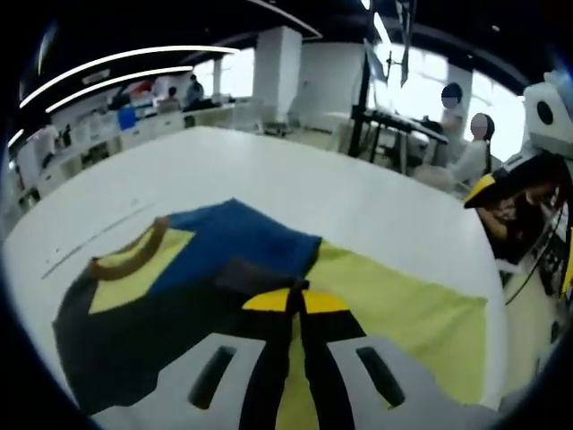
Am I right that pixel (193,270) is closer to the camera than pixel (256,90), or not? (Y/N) Y
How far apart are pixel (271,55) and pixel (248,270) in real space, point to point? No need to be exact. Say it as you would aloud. four hundred forty-seven centimetres
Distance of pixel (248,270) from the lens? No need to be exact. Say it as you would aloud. fifteen centimetres
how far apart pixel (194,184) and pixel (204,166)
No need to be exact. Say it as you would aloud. nine centimetres
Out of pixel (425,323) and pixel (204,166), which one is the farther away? pixel (204,166)
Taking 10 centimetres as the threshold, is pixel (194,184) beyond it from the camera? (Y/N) Y
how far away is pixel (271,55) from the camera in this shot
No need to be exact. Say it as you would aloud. three hundred eight centimetres
